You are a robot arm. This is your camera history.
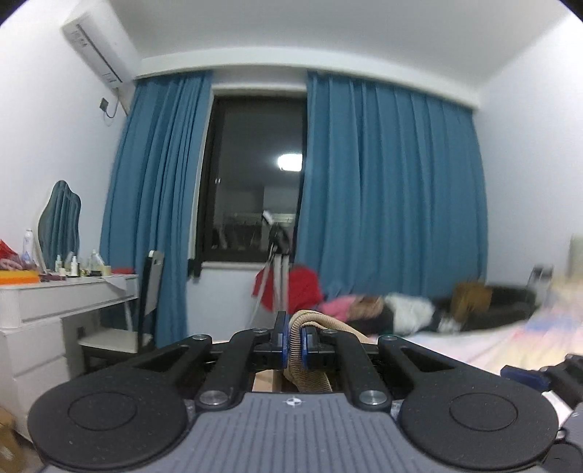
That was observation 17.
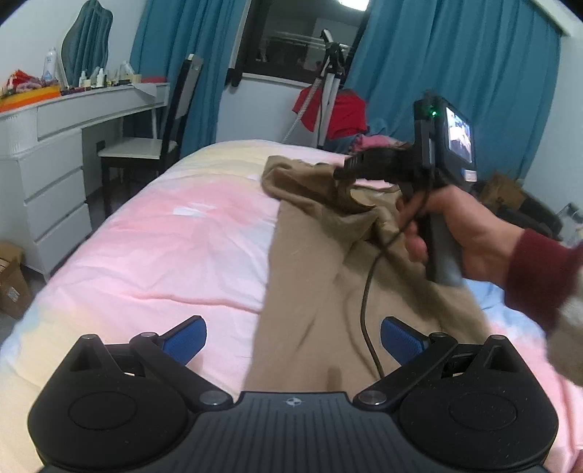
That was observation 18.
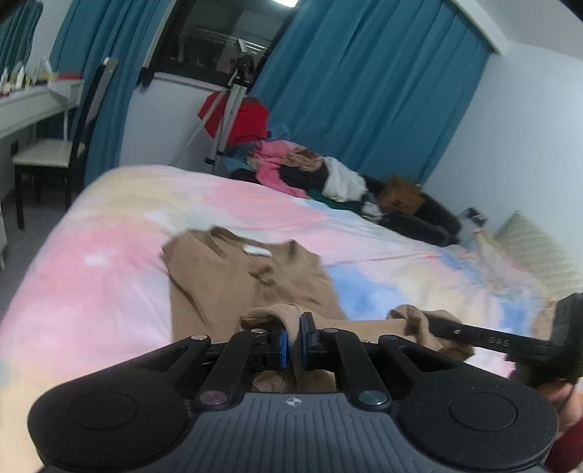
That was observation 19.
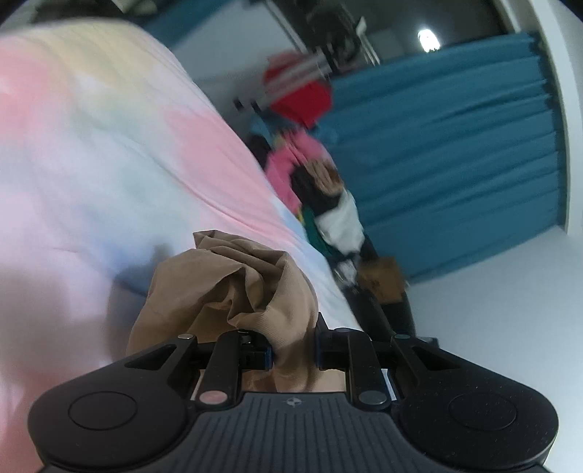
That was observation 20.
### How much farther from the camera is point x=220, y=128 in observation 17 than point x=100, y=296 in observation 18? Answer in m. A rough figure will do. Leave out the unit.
1.8

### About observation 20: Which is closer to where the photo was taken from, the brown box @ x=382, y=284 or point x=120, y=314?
point x=120, y=314

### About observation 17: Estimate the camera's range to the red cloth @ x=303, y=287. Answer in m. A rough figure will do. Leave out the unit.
1.5

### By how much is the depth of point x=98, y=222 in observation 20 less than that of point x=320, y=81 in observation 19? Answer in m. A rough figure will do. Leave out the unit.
1.3

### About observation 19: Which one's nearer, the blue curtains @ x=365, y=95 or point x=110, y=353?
point x=110, y=353

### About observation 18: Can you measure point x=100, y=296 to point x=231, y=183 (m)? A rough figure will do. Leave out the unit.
0.3

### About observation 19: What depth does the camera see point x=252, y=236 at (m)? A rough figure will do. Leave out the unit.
0.6

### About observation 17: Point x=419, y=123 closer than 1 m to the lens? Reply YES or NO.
NO

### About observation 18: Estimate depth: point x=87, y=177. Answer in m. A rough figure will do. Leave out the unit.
1.3

